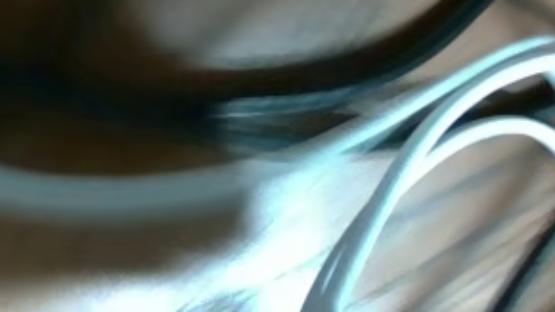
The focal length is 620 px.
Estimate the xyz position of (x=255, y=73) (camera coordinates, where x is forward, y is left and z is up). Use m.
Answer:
(0.103, 0.004, 0.014)

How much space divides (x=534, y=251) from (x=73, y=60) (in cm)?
11.0

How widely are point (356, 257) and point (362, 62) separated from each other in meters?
0.039

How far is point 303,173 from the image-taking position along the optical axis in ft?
0.374

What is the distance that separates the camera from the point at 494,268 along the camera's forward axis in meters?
0.141

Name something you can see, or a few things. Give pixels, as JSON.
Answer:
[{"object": "white cable", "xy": [400, 167]}]

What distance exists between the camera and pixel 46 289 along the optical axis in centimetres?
10.6

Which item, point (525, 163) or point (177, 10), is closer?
point (177, 10)

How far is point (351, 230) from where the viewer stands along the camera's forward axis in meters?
0.122

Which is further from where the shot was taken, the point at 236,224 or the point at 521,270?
the point at 521,270

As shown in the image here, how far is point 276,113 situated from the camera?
0.352 feet

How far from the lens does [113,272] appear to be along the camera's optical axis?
109 millimetres

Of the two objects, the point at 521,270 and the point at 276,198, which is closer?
the point at 276,198

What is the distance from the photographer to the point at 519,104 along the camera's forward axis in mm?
124

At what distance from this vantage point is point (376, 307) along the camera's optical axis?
5.25 inches

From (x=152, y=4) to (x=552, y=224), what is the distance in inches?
4.05

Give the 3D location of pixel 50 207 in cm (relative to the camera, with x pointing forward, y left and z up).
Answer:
(10.1, 3.6, -0.8)

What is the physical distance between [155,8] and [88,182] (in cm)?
3.0
